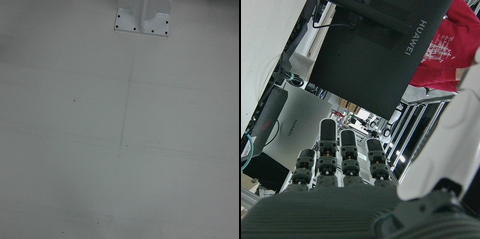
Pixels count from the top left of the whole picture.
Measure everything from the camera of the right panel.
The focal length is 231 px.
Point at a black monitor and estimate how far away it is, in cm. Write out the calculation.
Position in the image: (377, 55)
Edges: (332, 18), (420, 60)
Apparent size = √((420 - 332)² + (60 - 18)²) = 98 px
Actual size ≈ 30.4 cm
Distance = focal length × actual size / apparent size = 231 × 30.4 / 98 = 71.7 cm
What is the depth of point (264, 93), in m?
0.65
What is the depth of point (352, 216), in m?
0.08
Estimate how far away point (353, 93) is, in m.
0.76
